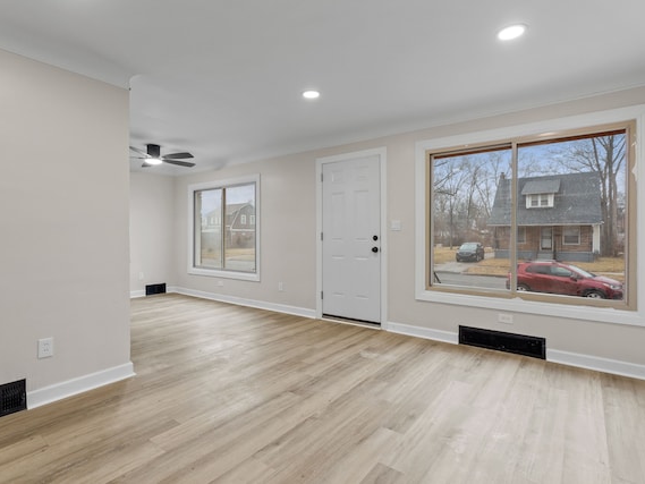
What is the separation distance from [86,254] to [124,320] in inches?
23.3

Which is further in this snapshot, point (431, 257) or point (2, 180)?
point (431, 257)

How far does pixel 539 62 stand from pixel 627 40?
0.50 meters

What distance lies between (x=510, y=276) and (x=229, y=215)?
4.58 m

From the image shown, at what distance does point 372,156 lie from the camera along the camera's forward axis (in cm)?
431

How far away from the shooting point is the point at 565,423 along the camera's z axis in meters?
2.13

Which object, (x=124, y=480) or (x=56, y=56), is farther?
(x=56, y=56)

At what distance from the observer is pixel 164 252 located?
6.85 m

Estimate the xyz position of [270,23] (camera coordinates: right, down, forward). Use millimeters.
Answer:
(-313, -1319, 2137)

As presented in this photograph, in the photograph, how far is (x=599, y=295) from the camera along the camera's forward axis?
10.1ft

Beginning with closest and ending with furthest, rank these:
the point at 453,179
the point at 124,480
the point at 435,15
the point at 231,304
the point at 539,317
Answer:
1. the point at 124,480
2. the point at 435,15
3. the point at 539,317
4. the point at 453,179
5. the point at 231,304

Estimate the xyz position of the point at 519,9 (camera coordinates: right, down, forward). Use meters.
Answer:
(1.12, -1.32, 2.01)

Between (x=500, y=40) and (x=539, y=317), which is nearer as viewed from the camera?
(x=500, y=40)

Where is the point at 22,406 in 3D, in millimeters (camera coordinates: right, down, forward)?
(-1919, 1050, 2270)

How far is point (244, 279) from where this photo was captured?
5.73 meters

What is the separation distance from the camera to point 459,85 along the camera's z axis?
119 inches

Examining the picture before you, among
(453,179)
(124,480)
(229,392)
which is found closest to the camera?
(124,480)

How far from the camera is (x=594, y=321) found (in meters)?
3.00

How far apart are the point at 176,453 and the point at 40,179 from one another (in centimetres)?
197

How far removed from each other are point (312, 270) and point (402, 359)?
2007 millimetres

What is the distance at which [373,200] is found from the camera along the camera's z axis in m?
4.32

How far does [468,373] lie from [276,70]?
2.87 meters

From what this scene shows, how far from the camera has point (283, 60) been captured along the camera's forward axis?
2602mm
